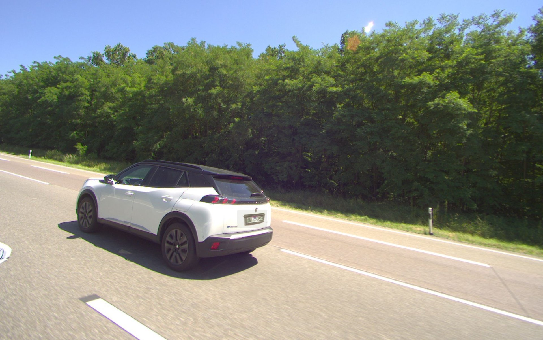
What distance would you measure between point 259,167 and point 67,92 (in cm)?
3629

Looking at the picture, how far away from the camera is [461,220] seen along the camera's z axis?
15.7m

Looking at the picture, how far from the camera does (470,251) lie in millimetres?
9304

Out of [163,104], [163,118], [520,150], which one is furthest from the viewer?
[163,104]

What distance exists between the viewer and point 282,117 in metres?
21.0

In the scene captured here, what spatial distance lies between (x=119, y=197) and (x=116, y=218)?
36 cm

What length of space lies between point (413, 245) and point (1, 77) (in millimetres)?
94463

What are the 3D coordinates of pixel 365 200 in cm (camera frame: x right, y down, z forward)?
(693, 167, 2093)

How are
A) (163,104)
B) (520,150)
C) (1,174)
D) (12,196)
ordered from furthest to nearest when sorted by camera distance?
(163,104) > (520,150) > (1,174) > (12,196)

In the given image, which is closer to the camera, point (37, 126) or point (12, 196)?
point (12, 196)

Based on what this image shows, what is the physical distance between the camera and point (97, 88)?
1573 inches

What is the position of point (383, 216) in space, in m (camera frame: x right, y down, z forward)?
(6.40, 2.15, 16.18)

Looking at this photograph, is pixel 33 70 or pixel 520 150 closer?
pixel 520 150

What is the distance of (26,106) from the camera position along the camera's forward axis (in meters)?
51.7

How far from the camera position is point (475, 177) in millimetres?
17327

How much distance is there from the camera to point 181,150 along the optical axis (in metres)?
28.6

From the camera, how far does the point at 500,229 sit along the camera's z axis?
46.5 ft

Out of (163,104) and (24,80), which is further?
(24,80)

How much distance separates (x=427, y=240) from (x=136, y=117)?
36334mm

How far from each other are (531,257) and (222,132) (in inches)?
960

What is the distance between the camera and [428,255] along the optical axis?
7.64 metres

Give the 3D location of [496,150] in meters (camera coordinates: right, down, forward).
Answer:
(13.65, -1.62, 16.99)

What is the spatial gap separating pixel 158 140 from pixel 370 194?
2320 centimetres
